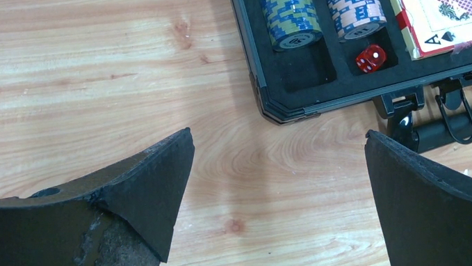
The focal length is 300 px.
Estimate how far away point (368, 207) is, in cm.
25.8
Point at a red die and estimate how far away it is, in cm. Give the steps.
Position in the image: (371, 58)
Edge pixels: (361, 69), (382, 48)
Size in the image = √((382 - 361)² + (69 - 48)²) = 30 px
Real size ≈ 2.2 cm
Depth = focal length × real size / size in the image = 300 × 2.2 / 30 = 22.0 cm
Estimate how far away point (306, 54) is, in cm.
24.3
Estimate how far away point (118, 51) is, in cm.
25.3
